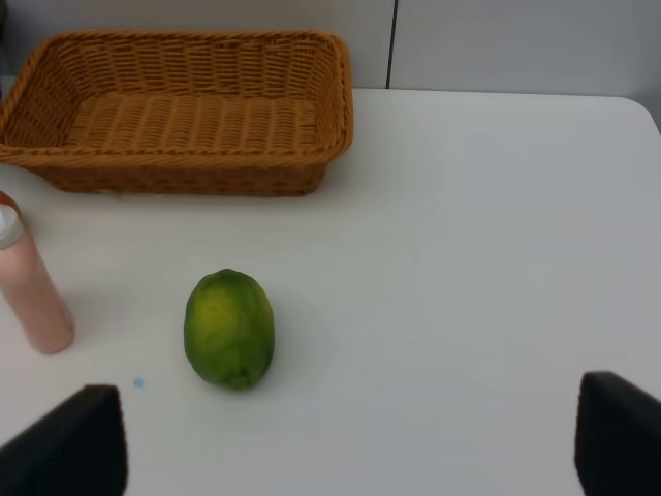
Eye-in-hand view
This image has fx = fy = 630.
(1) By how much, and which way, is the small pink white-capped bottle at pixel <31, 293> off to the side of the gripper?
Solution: Measured left/right from the fingertips, the small pink white-capped bottle at pixel <31, 293> sits 18.0 cm left.
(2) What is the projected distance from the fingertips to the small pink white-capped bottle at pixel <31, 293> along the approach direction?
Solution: Along the gripper's pointing direction, the small pink white-capped bottle at pixel <31, 293> lies ahead of the fingertips by 25.7 cm.
